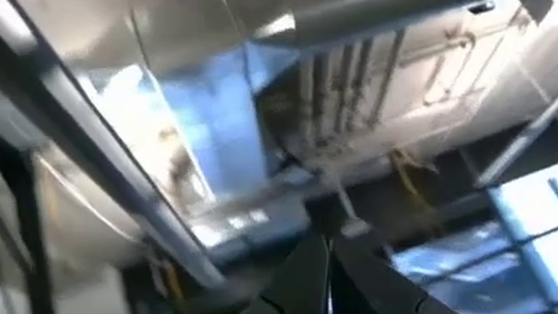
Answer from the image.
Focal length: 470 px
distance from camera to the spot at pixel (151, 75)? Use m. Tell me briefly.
From the lens, the spot at pixel (151, 75) is about 2.145 m away.
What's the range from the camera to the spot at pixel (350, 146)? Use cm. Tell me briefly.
Looking through the camera, the spot at pixel (350, 146) is about 423.8 cm away.
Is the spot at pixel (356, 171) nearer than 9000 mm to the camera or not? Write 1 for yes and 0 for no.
1
